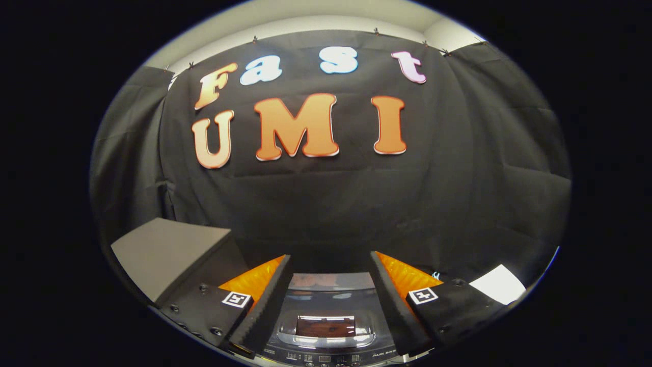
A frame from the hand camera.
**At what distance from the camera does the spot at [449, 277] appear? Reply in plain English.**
The spot at [449, 277] lies at roughly 33.0 inches from the camera.

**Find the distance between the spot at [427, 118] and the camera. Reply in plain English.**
In camera coordinates, the spot at [427, 118] has a depth of 26.2 inches.

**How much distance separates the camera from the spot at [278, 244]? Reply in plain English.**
The estimated depth of the spot at [278, 244] from the camera is 31.3 inches.

